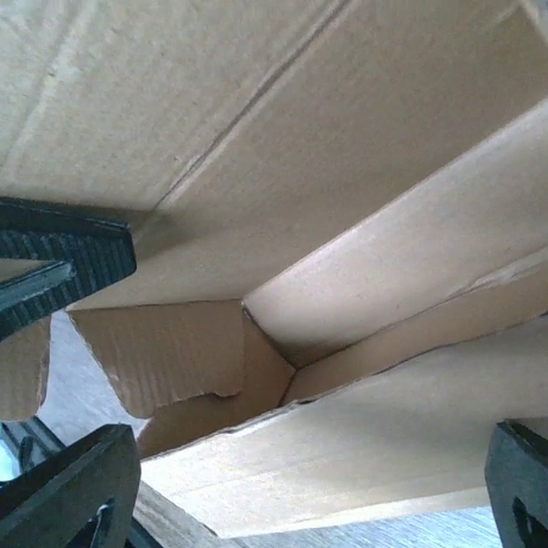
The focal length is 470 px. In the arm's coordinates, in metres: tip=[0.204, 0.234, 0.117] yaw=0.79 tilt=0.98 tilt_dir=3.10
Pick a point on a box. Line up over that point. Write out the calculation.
Box: at (370, 193)
Spot straight below the gripper: (374, 444)
Error right in the picture ≈ -0.017 m
Error up in the picture ≈ 0.076 m
Picture right, in the arm's axes = (cos(yaw), sin(yaw)) = (cos(0.79), sin(0.79)) = (0.704, 0.710)
Picture up, in the arm's axes = (-sin(yaw), cos(yaw)) = (-0.710, 0.704)
Move = error right · picture right + error up · picture up = -0.017 · (0.704, 0.710) + 0.076 · (-0.710, 0.704) = (-0.066, 0.041) m
Goal = tip + move = (0.204, 0.234) + (-0.066, 0.041) = (0.138, 0.275) m
Distance to move = √((-0.066)² + 0.041²) = 0.078 m
Lined up before the move (within 0.02 m)? 0.078 ≥ 0.02, so no
